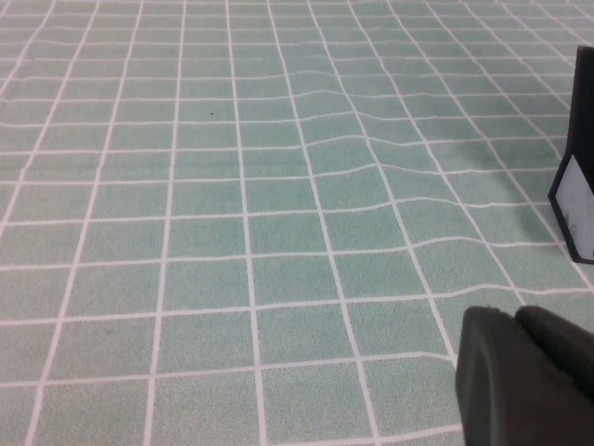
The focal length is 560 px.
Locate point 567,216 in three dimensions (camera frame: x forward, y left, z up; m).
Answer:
(0.346, -0.168, 0.008)

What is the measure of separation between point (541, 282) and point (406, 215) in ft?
0.289

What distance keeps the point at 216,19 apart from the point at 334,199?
1.066 ft

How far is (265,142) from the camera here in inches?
16.61

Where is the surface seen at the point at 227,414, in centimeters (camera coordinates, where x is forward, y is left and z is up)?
(25.3, 2.9, -8.3)

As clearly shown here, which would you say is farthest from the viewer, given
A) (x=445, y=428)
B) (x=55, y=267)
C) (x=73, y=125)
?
(x=73, y=125)

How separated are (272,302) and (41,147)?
0.743 feet

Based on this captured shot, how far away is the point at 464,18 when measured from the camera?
60.9cm

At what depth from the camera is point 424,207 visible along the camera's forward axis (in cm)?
36.6

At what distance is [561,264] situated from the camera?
33.0 centimetres

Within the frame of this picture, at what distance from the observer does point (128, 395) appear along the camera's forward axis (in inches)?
10.19

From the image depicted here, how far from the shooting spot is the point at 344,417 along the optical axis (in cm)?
25.3

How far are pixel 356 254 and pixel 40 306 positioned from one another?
17.6 cm

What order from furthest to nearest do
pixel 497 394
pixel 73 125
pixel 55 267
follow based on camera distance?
pixel 73 125 → pixel 55 267 → pixel 497 394

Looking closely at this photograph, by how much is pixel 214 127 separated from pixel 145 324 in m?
0.196

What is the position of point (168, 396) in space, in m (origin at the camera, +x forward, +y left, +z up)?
(0.259, 0.057, -0.076)

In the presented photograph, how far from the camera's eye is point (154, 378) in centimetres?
26.6

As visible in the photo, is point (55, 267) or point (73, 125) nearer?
point (55, 267)

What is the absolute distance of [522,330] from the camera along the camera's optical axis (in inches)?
3.92

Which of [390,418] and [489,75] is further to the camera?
[489,75]

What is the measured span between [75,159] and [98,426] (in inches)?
8.55

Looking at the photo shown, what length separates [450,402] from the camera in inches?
10.22

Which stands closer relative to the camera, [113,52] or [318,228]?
[318,228]
